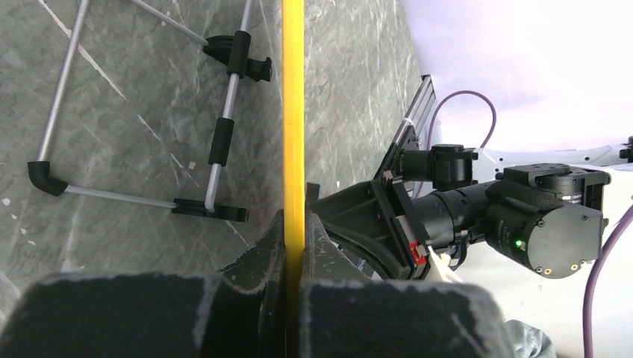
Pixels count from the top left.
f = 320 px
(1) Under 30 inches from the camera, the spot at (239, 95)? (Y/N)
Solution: Y
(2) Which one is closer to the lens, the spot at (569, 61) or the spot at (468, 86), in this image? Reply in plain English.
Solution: The spot at (569, 61) is nearer the lens.
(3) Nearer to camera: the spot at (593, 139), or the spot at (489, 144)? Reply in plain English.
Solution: The spot at (593, 139), by the look of it.
